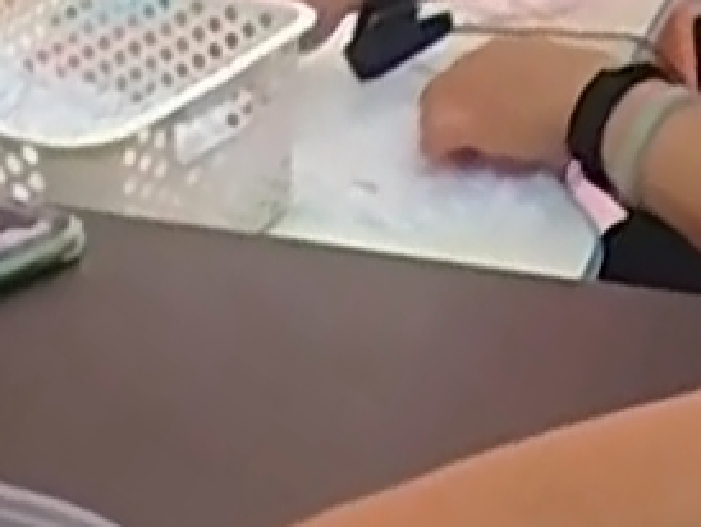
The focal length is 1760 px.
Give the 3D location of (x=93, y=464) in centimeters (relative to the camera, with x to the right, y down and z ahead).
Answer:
(-8.5, 6.7, 58.5)

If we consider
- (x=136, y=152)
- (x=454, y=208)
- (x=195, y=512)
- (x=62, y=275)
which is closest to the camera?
(x=195, y=512)

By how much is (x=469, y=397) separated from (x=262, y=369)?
73mm

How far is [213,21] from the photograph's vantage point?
1001mm

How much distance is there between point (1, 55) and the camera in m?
1.071

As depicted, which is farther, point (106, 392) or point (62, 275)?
point (62, 275)

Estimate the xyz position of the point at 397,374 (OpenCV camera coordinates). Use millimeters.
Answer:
(16, 38, 600)

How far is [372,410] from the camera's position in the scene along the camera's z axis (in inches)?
23.02

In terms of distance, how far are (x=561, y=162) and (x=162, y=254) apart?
1.265 feet

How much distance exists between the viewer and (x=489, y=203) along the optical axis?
994 millimetres

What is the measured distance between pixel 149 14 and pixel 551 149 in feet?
0.810

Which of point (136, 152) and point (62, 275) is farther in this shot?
point (136, 152)

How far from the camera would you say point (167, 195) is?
2.837 feet

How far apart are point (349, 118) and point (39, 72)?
0.200 meters

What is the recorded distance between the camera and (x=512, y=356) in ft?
2.014

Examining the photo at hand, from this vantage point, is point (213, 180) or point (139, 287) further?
point (213, 180)

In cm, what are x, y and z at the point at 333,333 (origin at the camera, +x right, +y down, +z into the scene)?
(-0.6, 2.5, 63.0)

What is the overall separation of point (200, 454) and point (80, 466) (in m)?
0.041

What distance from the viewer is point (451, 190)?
99.4cm

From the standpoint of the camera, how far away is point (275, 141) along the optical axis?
958 millimetres

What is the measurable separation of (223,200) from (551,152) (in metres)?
0.225

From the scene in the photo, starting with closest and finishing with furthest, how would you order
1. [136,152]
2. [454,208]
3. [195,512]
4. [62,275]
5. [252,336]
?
[195,512] → [252,336] → [62,275] → [136,152] → [454,208]

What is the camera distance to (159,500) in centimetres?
56.8
